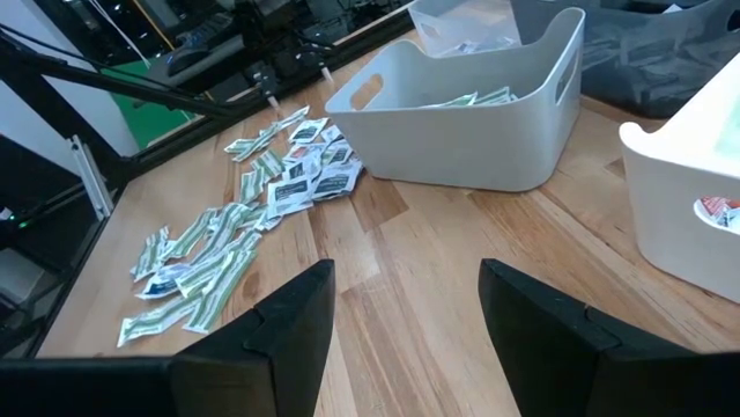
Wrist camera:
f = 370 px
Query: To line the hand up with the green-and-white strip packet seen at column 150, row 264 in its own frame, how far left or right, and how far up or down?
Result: 27 centimeters left and 15 centimeters down
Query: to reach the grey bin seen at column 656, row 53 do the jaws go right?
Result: Yes
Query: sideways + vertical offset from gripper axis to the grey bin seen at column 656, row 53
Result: 19 centimeters right and 7 centimeters up
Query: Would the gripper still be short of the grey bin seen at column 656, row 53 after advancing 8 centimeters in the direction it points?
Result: Yes
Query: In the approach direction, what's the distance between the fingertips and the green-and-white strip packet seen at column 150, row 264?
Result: About 27 centimeters
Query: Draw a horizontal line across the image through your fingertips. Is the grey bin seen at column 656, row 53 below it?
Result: No
